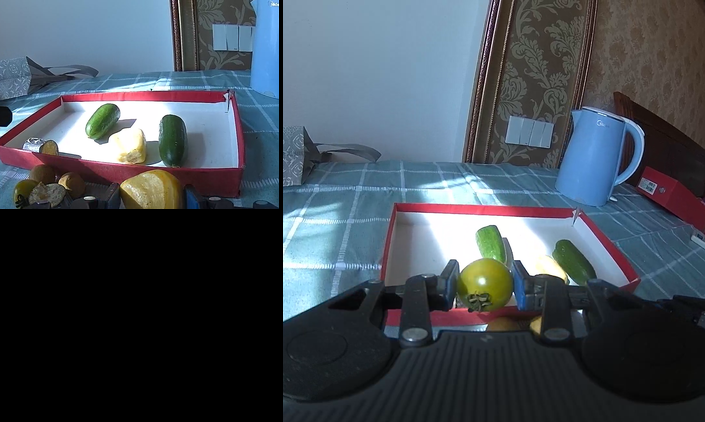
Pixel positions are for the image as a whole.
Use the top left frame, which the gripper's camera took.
Ignore everything else; how wide is the light cucumber at column 102, row 121? (Unit: meters)

approximately 0.033 m

Which sits closer to the camera, the yellow fruit chunk at column 131, row 146 or the cut stub at column 48, row 194, in this frame?

the cut stub

